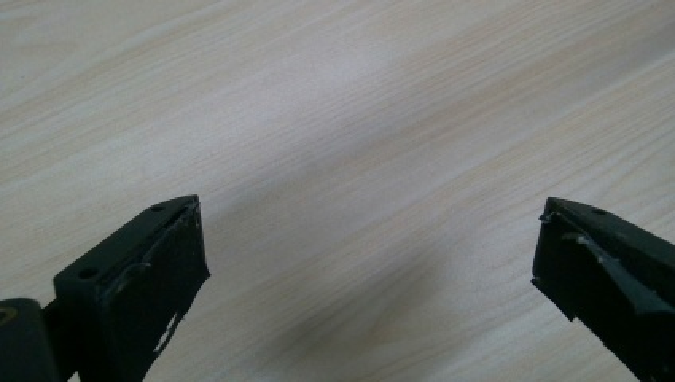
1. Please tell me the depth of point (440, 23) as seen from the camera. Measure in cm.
16.1 centimeters
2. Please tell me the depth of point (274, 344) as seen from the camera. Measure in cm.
12.5 centimeters
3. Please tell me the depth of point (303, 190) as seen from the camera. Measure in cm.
13.9 centimeters
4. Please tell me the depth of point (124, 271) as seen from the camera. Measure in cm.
6.3 centimeters
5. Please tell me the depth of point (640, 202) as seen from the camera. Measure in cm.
14.3 centimeters
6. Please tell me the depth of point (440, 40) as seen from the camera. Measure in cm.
15.9 centimeters
